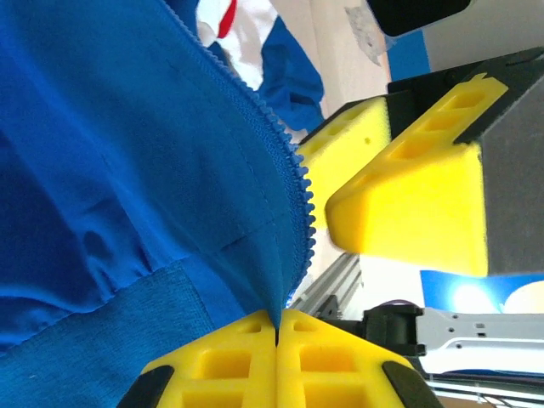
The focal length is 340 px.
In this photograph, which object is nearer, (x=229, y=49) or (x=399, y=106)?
(x=399, y=106)

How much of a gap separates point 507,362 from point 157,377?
16.36 inches

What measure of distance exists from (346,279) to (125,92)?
62.3 centimetres

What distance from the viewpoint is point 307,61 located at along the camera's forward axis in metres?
0.495

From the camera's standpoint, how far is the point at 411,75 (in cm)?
67.2

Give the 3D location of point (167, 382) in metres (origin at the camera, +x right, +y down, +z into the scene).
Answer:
(-0.019, 0.033, 0.060)

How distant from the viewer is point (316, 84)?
509 mm

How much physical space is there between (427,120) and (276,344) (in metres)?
0.076

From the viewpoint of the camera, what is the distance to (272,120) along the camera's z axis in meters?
0.091

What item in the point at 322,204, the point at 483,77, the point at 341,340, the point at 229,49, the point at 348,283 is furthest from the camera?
the point at 348,283

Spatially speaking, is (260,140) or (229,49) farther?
(229,49)

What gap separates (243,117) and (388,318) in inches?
16.03

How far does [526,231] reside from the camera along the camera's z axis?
3.55 inches

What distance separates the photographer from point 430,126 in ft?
0.318

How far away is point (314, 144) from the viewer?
0.447 ft

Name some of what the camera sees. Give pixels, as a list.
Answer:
- zipper teeth (292, 158)

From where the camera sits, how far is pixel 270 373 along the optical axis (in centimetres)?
6.3

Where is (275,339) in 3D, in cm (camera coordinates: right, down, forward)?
(0.1, 3.0, 7.5)
